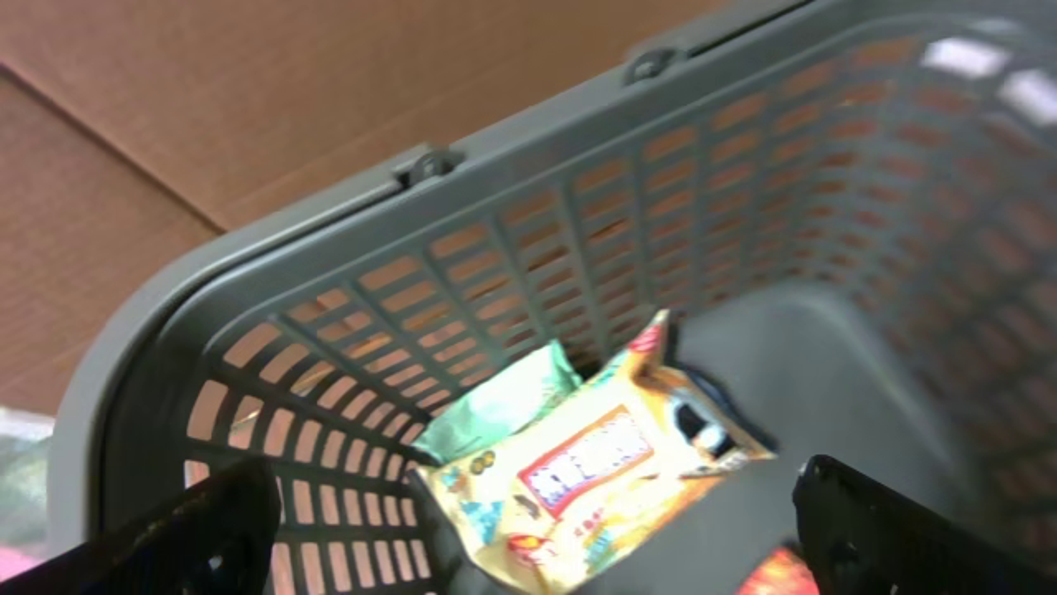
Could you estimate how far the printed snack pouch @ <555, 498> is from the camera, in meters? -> 0.350 m.
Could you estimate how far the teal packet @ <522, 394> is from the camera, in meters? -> 0.363 m.
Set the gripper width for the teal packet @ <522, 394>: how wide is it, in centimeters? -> 4.0 cm.
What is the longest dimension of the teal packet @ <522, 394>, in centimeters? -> 11.9 cm.
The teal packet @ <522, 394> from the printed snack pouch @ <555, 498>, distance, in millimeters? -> 71 mm.
